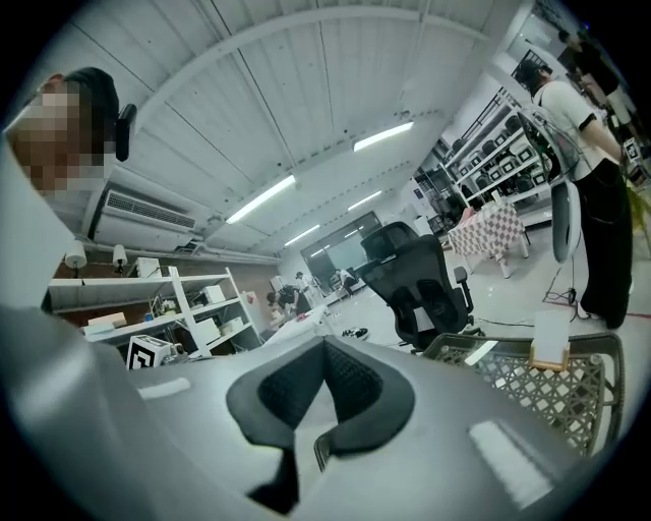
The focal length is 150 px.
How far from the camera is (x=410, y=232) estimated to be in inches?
29.96

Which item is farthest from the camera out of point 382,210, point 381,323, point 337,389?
point 382,210

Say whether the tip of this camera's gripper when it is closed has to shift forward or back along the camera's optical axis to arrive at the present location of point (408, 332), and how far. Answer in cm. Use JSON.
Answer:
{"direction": "forward", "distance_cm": 79.6}

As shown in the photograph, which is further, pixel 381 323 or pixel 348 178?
pixel 348 178

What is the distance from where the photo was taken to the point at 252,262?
420.5cm

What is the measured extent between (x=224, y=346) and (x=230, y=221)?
1992 millimetres

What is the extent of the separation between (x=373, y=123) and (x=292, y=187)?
6.223ft

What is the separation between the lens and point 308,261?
507.8 centimetres

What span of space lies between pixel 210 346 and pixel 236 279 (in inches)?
92.38

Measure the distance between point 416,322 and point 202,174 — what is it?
263.9cm

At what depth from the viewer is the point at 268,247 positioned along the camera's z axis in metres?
4.716

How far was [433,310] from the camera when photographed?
2.510 feet

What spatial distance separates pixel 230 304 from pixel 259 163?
7.394ft

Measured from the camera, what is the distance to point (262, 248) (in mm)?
4599

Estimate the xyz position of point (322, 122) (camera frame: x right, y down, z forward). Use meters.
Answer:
(-0.035, -1.884, 1.690)

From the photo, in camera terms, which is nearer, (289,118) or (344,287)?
(289,118)

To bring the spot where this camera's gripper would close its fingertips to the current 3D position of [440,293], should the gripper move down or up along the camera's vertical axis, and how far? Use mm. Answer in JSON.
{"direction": "down", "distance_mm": 151}

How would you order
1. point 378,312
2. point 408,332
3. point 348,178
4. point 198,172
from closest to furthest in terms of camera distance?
point 408,332 < point 198,172 < point 378,312 < point 348,178

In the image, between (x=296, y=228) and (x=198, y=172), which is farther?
(x=296, y=228)

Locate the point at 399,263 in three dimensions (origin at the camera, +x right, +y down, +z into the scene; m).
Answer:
(0.412, 0.022, 0.803)

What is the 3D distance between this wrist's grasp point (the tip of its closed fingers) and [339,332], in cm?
302.4

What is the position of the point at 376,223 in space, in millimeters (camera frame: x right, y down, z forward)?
(1775, -1239, 5047)

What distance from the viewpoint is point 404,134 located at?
101.75 inches

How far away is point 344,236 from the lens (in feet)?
16.677

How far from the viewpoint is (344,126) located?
74.98 inches

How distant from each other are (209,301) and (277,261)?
350.9 cm

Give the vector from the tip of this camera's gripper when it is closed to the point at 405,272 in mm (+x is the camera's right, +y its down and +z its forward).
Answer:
(466, 22, 711)
